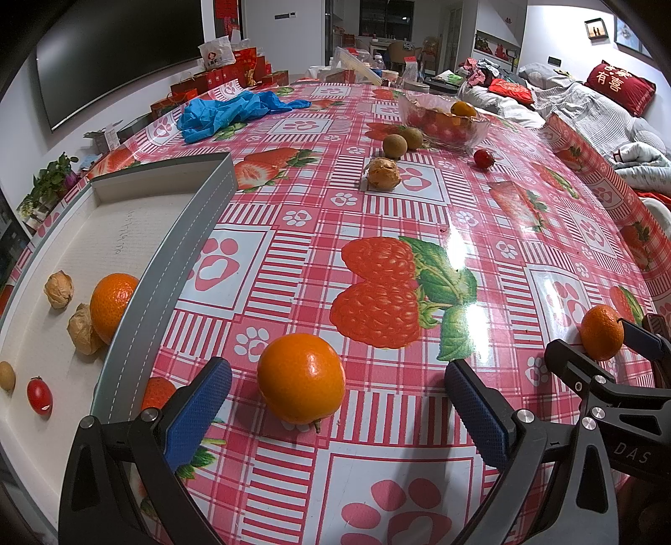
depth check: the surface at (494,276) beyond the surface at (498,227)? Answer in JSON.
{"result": false}

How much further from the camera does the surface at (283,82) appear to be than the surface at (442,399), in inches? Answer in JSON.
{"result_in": 79.1}

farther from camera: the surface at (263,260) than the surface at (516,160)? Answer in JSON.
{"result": false}

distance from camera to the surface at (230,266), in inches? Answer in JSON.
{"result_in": 6.0}

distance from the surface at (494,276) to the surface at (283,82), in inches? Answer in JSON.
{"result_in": 119.2}

